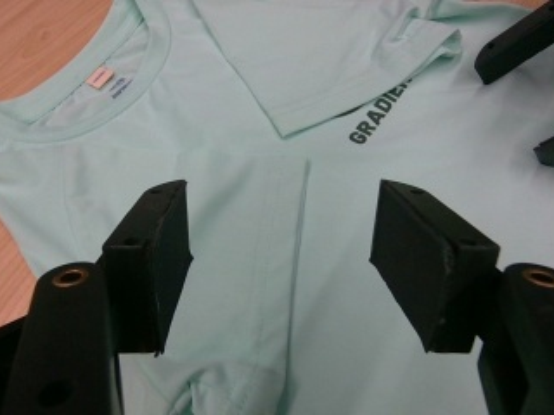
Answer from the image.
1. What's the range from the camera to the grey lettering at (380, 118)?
0.209 meters.
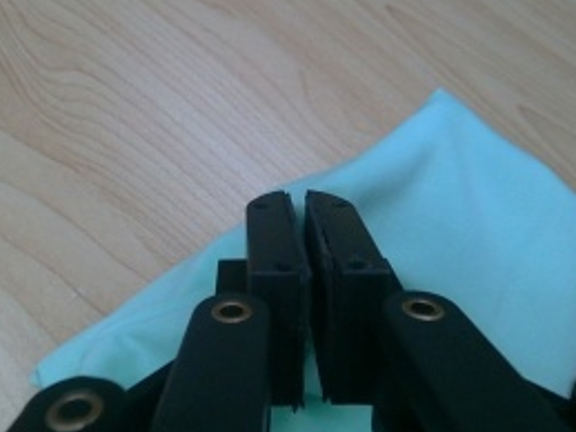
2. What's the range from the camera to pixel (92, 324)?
0.143 meters.
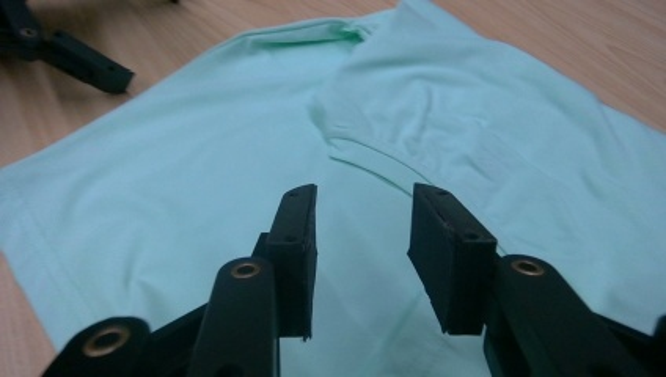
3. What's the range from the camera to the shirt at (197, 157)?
0.189 meters.
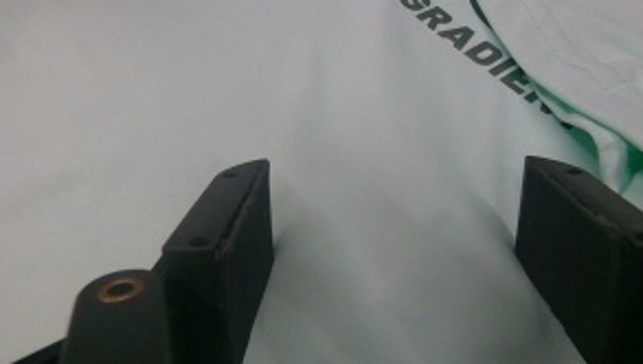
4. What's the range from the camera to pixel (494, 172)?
0.113 meters.
